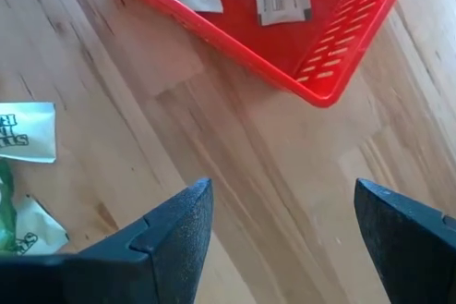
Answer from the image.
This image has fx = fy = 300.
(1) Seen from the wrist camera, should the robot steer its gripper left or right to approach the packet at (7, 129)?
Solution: Left
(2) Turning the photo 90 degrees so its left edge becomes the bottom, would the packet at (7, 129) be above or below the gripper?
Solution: Below
